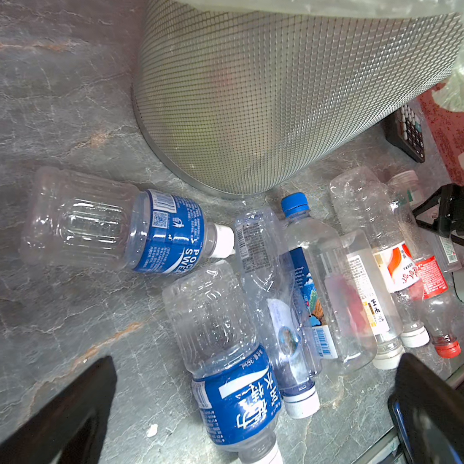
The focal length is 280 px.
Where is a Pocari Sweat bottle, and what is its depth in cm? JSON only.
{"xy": [234, 387], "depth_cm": 20.7}
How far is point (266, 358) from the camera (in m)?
0.233
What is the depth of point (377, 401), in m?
0.347
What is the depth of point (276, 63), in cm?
17.9
